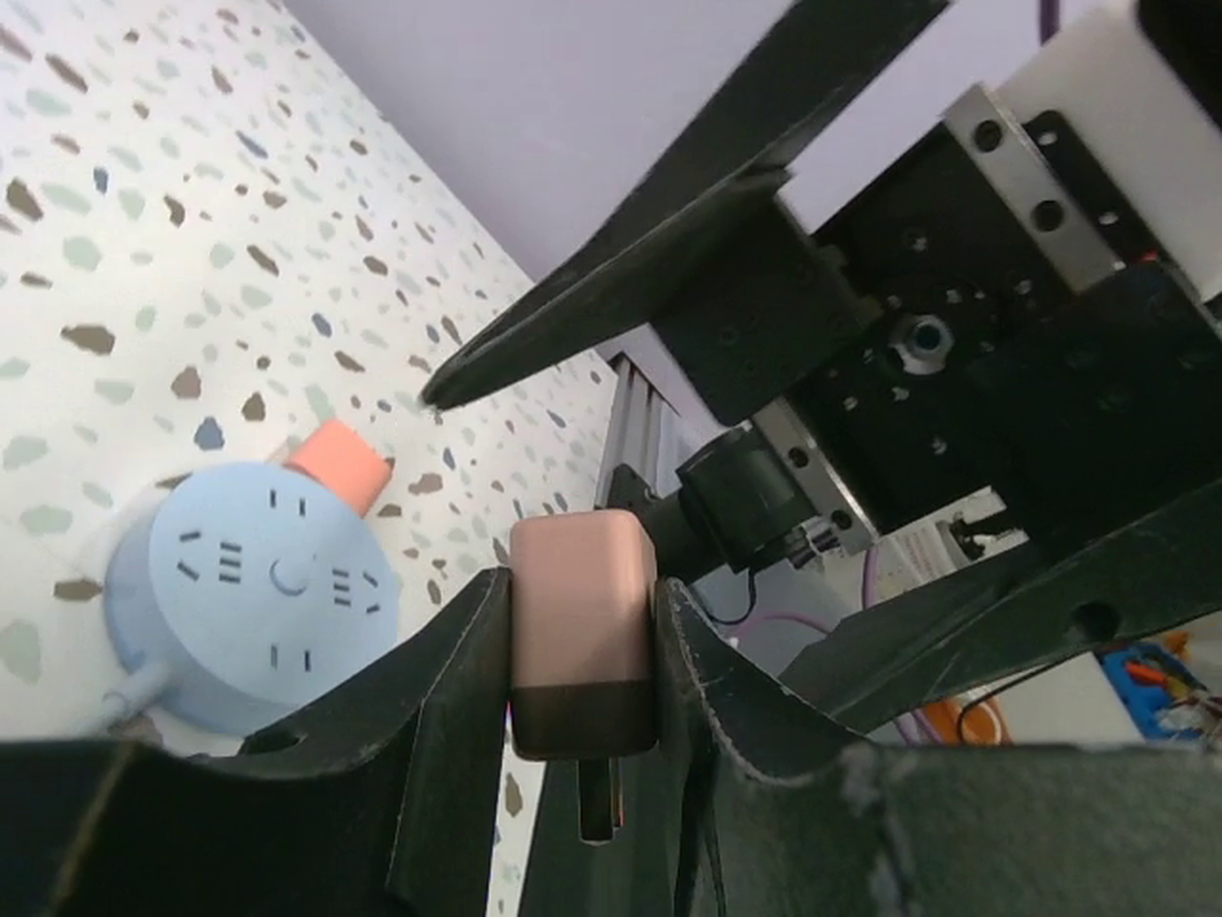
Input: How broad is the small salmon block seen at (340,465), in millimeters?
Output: 40mm
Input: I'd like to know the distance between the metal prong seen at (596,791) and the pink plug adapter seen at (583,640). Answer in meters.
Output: 0.030m
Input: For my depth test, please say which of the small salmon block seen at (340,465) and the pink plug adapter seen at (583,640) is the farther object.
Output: the small salmon block
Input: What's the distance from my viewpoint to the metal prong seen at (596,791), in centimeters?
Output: 13.8cm
